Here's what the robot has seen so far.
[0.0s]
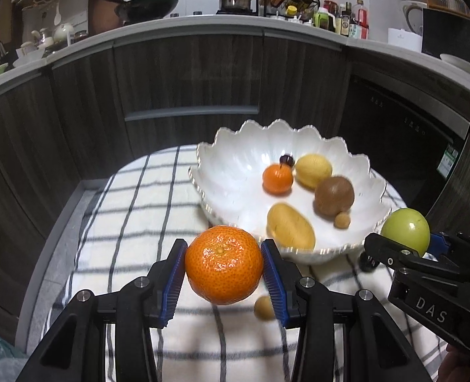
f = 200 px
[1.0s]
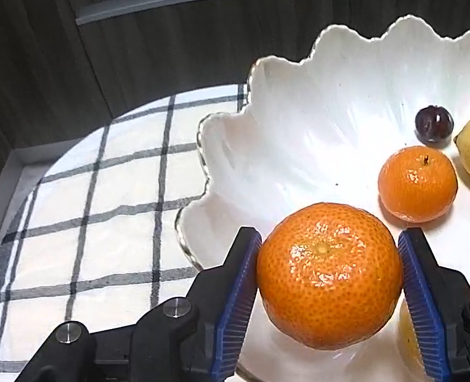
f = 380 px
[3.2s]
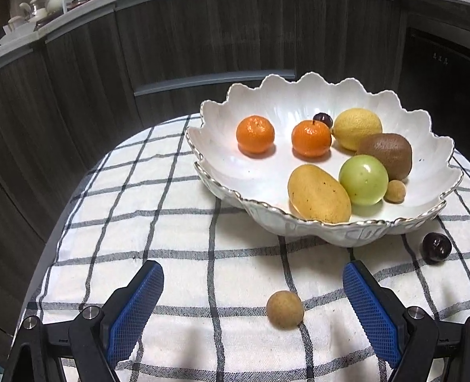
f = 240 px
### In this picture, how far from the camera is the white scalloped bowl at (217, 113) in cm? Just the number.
28.2

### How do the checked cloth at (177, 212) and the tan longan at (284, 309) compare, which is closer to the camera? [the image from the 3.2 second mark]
tan longan

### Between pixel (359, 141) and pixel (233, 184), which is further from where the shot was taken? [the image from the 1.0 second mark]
pixel (359, 141)

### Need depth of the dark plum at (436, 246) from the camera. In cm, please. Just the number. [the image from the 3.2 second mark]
15.3

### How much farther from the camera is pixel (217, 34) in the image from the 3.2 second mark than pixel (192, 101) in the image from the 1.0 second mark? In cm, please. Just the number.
33.4

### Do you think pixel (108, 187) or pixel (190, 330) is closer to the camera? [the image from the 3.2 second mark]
pixel (190, 330)

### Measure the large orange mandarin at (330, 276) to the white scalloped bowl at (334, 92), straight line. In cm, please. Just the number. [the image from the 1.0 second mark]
18.7

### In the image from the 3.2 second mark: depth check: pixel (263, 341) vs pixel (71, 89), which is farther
pixel (71, 89)

